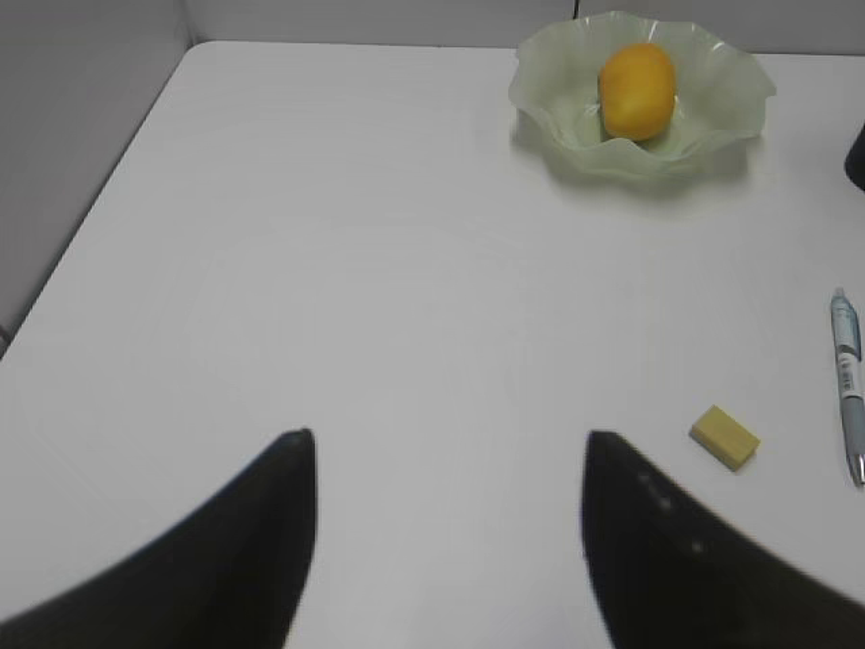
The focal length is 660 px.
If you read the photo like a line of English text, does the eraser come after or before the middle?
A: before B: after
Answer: B
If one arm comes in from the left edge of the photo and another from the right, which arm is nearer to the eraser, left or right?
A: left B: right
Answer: B
